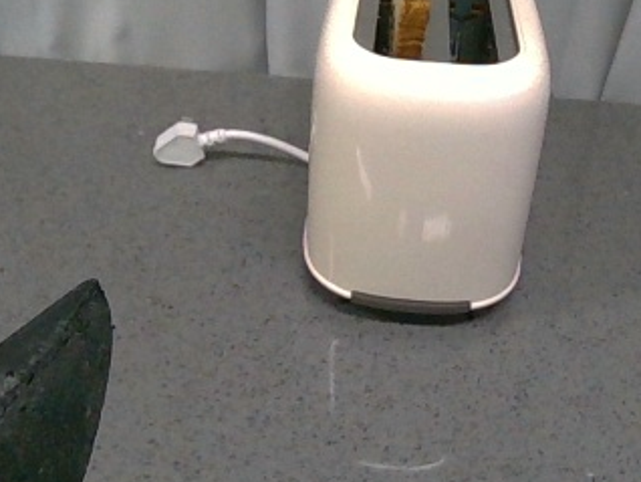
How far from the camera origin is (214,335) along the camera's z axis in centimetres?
48.1

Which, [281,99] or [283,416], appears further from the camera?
[281,99]

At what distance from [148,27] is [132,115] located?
0.103 m

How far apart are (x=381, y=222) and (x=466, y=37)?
162 mm

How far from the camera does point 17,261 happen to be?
0.532 meters

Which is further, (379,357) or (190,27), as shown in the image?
(190,27)

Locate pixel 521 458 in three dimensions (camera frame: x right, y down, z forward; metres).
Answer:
(0.103, 0.111, 0.417)

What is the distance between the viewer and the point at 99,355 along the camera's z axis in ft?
0.326

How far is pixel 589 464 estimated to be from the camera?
414mm

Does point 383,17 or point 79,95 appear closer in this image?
point 383,17

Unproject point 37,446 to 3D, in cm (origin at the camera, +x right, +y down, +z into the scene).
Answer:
(-2.8, 2.0, 8.4)

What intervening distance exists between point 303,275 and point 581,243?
0.642ft

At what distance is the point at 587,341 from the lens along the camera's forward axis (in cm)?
48.1

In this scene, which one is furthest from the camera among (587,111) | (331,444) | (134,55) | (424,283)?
(134,55)

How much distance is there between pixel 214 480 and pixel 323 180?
16.3 cm

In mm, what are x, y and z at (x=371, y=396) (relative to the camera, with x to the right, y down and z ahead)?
(29, 84, 448)

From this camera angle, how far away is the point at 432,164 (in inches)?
16.20

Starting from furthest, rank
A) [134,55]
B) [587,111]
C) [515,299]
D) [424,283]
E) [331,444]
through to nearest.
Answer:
[134,55], [587,111], [515,299], [424,283], [331,444]

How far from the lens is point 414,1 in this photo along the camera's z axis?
0.391 m

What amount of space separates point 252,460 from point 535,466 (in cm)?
14.2

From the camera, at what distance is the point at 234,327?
0.486 m

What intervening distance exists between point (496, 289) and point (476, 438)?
0.093 metres

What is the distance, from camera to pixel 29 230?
556 millimetres
